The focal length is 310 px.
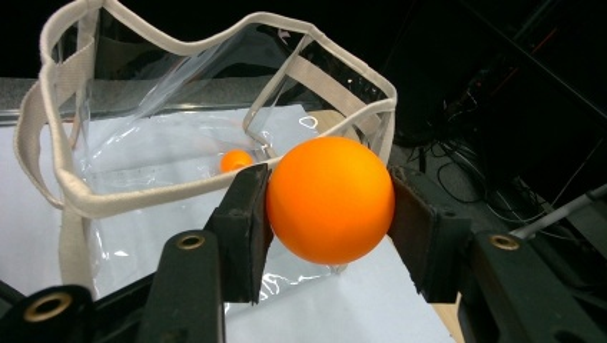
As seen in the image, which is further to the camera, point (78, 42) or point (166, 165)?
point (166, 165)

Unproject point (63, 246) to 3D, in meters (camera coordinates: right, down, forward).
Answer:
(-0.094, 0.030, 0.121)

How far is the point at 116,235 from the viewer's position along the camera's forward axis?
12.33 inches

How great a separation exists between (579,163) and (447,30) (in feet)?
2.830

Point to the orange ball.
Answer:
(329, 200)

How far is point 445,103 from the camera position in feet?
5.271

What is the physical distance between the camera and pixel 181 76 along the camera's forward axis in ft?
0.942

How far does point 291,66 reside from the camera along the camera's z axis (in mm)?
351

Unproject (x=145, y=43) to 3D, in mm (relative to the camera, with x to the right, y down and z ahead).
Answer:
(-123, -100, 242)

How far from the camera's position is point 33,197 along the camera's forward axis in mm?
310

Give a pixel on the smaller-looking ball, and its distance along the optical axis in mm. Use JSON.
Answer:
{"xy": [235, 159], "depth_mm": 378}

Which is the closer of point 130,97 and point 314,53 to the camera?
point 130,97

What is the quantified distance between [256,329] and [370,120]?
9.58 inches

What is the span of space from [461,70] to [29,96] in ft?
4.888

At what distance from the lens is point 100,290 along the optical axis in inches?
10.89

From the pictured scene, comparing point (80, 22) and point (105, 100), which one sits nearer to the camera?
point (80, 22)

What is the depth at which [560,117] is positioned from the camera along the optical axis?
1.199 metres

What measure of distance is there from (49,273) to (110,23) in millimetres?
222

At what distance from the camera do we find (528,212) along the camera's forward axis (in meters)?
1.569
